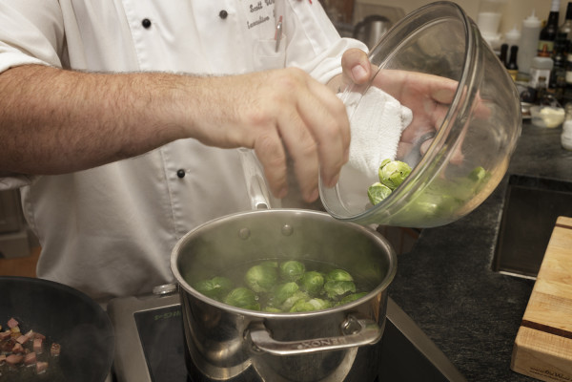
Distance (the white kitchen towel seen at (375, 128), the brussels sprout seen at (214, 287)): 24.6 cm
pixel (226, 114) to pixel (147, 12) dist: 32.0 cm
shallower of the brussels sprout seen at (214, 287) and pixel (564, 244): The brussels sprout seen at (214, 287)
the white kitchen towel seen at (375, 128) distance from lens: 88.9 cm
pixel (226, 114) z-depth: 81.7 cm
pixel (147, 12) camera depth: 106.8 cm
